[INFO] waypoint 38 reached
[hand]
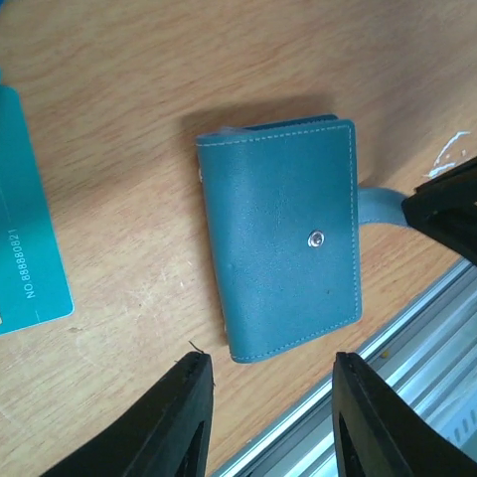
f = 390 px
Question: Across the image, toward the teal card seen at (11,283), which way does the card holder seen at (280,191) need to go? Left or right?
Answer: left

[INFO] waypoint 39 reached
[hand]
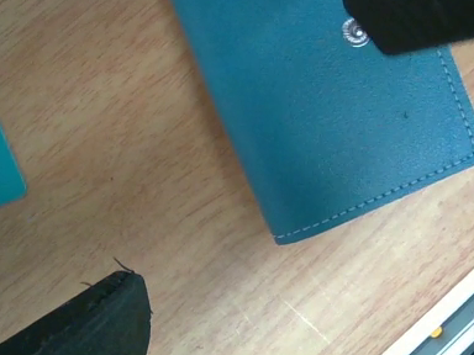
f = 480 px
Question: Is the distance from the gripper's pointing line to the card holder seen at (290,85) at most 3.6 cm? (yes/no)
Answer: yes

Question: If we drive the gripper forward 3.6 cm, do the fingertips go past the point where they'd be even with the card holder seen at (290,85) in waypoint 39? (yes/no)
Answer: no

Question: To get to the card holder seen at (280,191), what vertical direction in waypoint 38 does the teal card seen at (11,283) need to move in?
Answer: up

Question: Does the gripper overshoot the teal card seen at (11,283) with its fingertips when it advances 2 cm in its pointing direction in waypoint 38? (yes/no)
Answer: no

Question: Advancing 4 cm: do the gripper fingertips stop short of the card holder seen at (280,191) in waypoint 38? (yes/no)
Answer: yes

